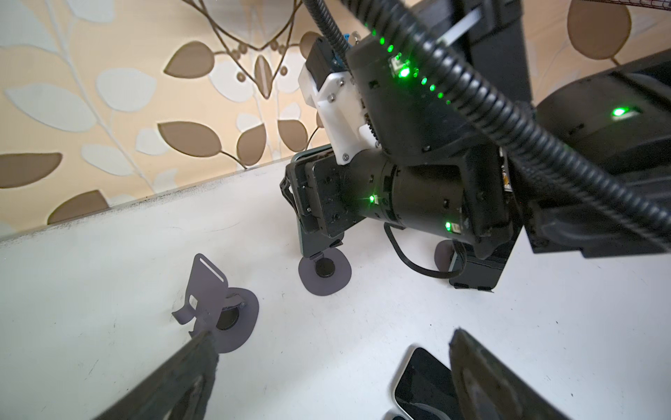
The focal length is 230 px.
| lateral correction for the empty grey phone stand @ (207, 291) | Left |
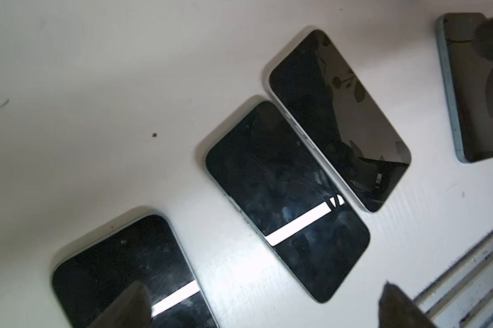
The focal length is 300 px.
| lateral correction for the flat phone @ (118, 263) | Left |
